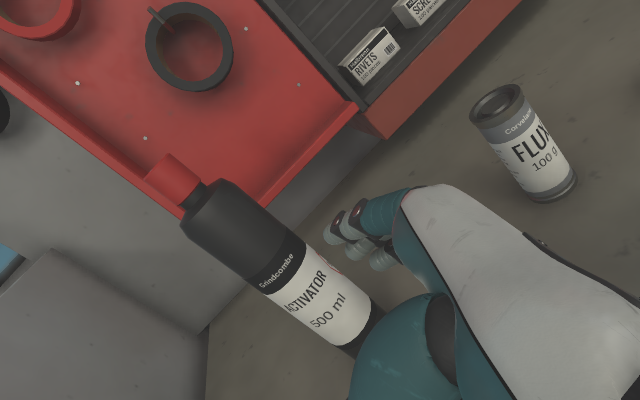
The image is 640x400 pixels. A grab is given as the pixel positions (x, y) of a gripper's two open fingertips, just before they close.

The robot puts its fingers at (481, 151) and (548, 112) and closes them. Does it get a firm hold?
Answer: Yes

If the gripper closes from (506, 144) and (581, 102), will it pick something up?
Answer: No

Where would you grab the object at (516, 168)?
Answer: [[475, 147], [546, 102]]

